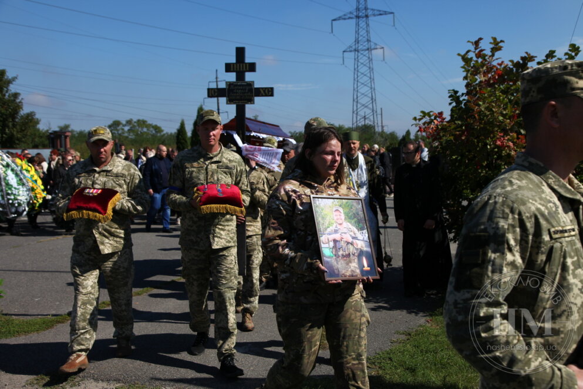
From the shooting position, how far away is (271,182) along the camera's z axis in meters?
6.62

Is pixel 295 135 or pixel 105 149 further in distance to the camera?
pixel 295 135

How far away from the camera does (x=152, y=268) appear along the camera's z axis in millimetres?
9141

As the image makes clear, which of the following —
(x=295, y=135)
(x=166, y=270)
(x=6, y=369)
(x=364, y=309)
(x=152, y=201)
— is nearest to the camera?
(x=364, y=309)

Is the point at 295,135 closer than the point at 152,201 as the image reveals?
No

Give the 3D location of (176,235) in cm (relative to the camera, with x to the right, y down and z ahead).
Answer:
(-297, 107, 1294)

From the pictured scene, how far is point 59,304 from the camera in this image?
680 cm

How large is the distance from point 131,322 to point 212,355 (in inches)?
34.3

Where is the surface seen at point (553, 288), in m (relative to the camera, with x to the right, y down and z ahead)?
(0.84, 0.30, 1.61)

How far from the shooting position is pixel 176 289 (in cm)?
768

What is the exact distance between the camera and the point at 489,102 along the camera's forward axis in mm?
5988

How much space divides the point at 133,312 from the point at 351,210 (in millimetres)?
4285

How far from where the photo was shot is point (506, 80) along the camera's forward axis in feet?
20.4

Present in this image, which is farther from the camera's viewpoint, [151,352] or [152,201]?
[152,201]

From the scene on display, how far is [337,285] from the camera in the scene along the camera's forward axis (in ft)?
10.2

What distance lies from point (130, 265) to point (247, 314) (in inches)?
63.1

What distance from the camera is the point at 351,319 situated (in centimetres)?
316

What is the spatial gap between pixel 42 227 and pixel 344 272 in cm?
1435

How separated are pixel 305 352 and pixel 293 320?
21 cm

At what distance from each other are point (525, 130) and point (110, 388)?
12.8 ft

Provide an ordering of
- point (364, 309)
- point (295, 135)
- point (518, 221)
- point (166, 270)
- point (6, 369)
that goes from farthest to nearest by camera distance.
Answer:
point (295, 135), point (166, 270), point (6, 369), point (364, 309), point (518, 221)

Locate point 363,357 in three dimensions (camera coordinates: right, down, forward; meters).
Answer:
(0.46, 1.03, 3.17)

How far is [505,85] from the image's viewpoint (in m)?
6.19
